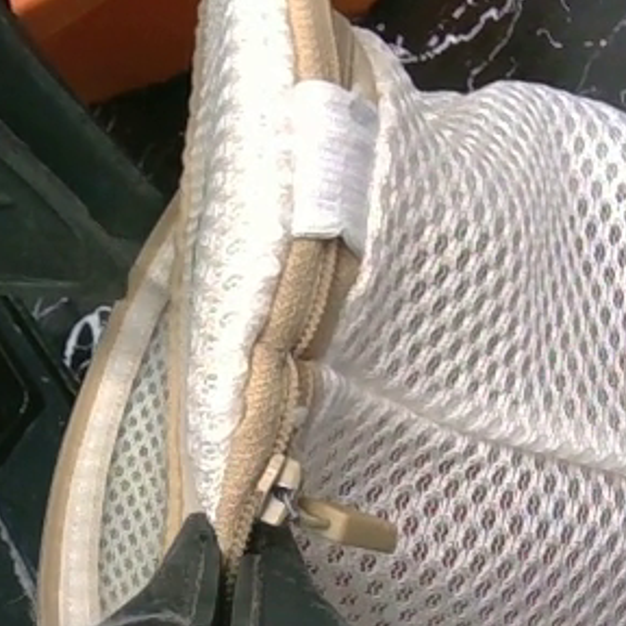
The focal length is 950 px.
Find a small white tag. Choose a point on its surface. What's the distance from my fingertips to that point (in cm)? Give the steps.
Where the fingertips would meet: pixel (236, 534), depth ≈ 14.9 cm
Small white tag: pixel (333, 114), depth ≈ 13.4 cm
Forward = object depth - fingertip depth = 13.4 - 14.9 = -1.5 cm
Right of the fingertips ≈ 1.5 cm
Down from the fingertips ≈ -6.1 cm
Total distance = √(forward² + right² + down²) = √((-1.5)² + 1.5² + (-6.1)²) = 6.5 cm
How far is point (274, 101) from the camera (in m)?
0.14
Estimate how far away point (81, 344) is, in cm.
45.4
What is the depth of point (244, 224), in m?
0.14
